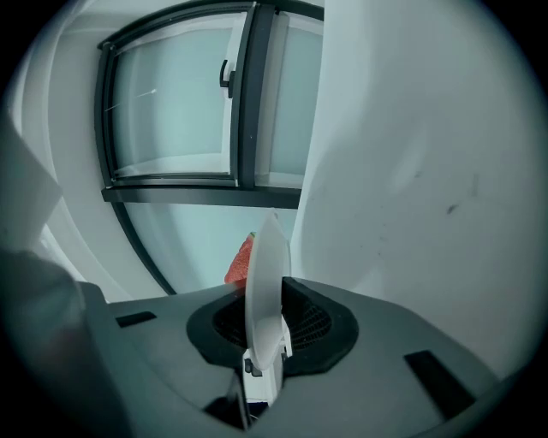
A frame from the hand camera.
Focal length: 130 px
Q: Tell me the distance from the viewpoint to pixel <196, 248>.
A: It's about 78.4 centimeters away.
Q: Tell me the distance from the viewpoint to pixel <294, 133>.
A: It's about 51.0 centimeters away.
Q: Tell me the distance from the viewpoint to pixel <348, 117>.
A: It's about 9.7 centimeters away.
Q: Tell me the distance from the viewpoint to pixel <286, 203>.
A: It's about 57.0 centimeters away.
